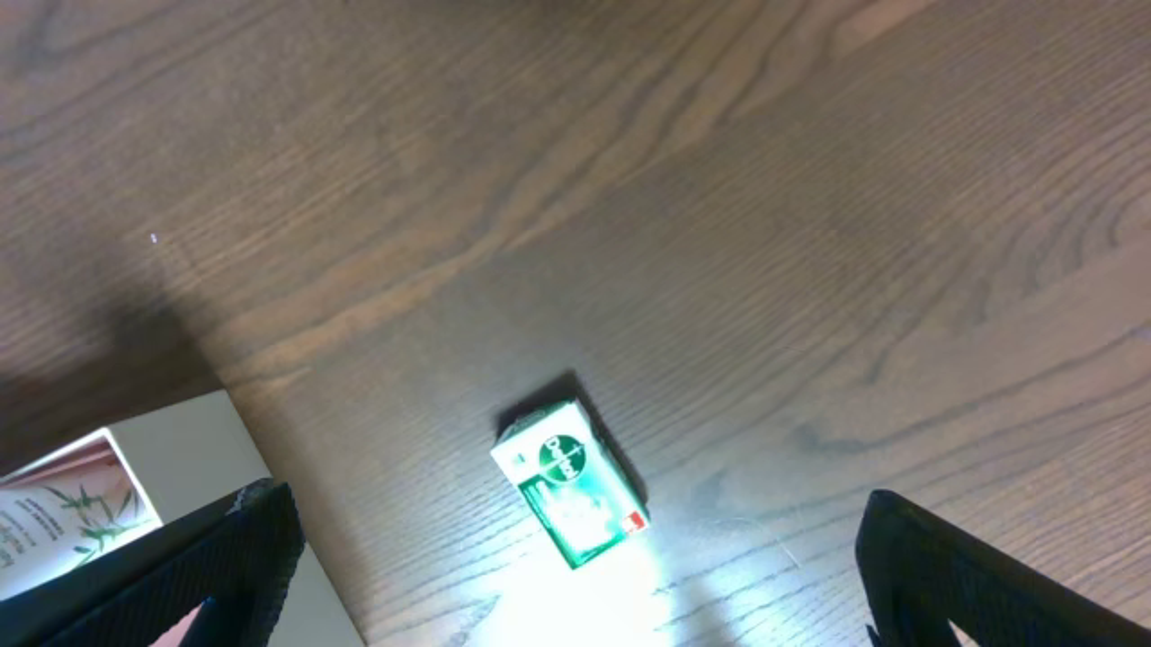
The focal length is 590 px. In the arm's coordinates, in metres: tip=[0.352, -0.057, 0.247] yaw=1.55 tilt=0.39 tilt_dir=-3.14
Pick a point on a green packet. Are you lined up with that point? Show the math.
Green packet: at (558, 464)
Spot straight below the gripper: (577, 363)
Error right in the image ≈ -0.011 m
Error up in the image ≈ -0.054 m
Image right, in the arm's axes = (cos(yaw), sin(yaw)) = (cos(1.55), sin(1.55)) = (0.021, 1.000)
Image up, in the arm's axes = (-sin(yaw), cos(yaw)) = (-1.000, 0.021)
Move = error right × image right + error up × image up = -0.011 × (0.021, 1.000) + (-0.054) × (-1.000, 0.021) = (0.054, -0.012) m
Goal = tip + move = (0.352, -0.057) + (0.054, -0.012) = (0.406, -0.069) m
Length of the move = √(0.054² + (-0.012)²) = 0.055 m
Lined up (within 0.02 m)? 0.055 ≥ 0.02, so no
